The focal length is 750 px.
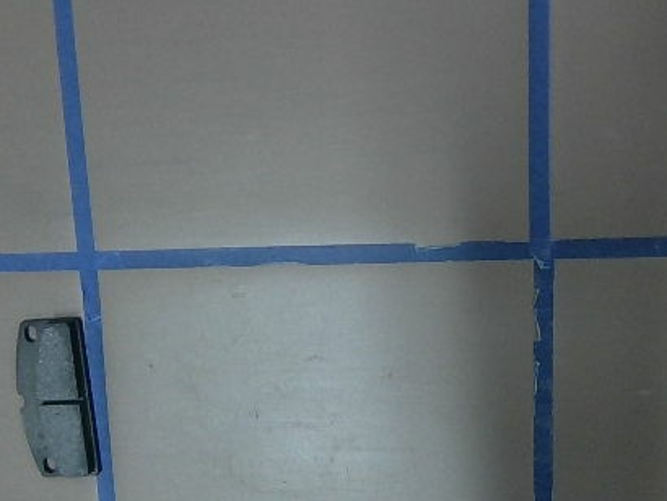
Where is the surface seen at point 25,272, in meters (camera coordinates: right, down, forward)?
(-0.169, 0.012, 0.419)

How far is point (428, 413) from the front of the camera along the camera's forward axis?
393 millimetres

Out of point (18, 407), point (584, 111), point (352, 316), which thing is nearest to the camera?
point (584, 111)

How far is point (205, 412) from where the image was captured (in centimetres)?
41.1

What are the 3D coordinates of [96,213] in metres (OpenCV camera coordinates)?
(-0.127, -0.019, 0.411)

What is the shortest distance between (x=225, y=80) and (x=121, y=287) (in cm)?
12.3

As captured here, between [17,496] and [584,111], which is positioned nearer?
[584,111]

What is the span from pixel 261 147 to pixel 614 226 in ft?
0.60

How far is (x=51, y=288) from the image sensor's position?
418 millimetres

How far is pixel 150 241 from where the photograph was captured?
0.41 m

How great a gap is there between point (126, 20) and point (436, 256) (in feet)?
0.66

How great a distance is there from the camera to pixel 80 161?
41.0 centimetres

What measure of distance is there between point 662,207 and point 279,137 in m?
0.20

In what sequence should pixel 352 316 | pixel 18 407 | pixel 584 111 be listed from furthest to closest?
pixel 18 407 > pixel 352 316 > pixel 584 111

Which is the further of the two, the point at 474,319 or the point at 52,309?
the point at 52,309

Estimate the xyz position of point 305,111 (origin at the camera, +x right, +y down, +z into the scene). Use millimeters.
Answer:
(-14, -70, 390)

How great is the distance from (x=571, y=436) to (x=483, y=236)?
0.11m

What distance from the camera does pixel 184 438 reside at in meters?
0.41

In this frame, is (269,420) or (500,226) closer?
(500,226)

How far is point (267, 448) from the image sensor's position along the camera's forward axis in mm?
408

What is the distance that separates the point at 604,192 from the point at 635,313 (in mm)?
63

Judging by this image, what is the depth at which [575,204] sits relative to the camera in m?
0.37

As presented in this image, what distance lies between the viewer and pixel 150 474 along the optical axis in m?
0.42
